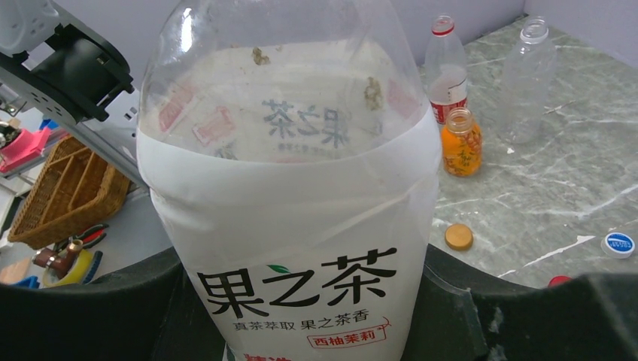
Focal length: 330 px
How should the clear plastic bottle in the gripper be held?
It should be gripped gently but securely around its sides, so that the thin plastic is not crushed.
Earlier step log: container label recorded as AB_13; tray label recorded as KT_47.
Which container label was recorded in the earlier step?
The recorded container label was AB_13.
is the spot at pixel (17,290) behind the spot at pixel (360,291) depth-wise
Yes or no?
No
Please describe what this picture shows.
A close view shows a clear plastic bottle with a white label bearing Chinese characters, held by a dark gripper, with other bottles and loose caps on a grey marbled surface and a brown basket to the left.
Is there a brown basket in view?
Yes, on the left.
